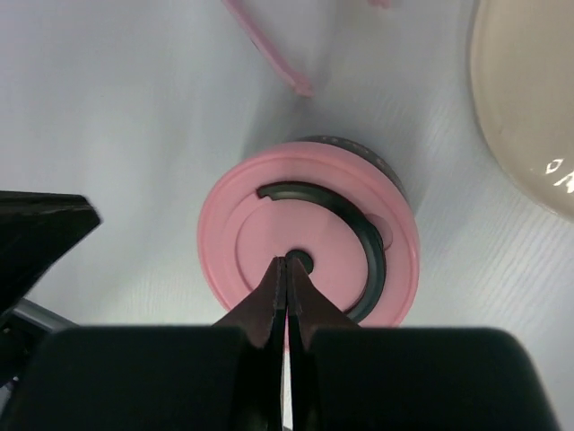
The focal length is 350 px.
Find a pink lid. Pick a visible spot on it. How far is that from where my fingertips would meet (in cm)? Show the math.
Where the fingertips would meet: pixel (286, 265), depth ≈ 14.9 cm
Pink lid: pixel (246, 228), depth ≈ 18.6 cm
Forward = object depth - fingertip depth = 18.6 - 14.9 = 3.7 cm
Right of the fingertips ≈ -2.2 cm
Down from the fingertips ≈ -1.5 cm
Straight-line distance = sqrt(forward^2 + right^2 + down^2) = sqrt(3.7^2 + (-2.2)^2 + (-1.5)^2) = 4.6 cm
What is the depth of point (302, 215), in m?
0.17
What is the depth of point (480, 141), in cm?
20.6
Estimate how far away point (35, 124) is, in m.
0.29
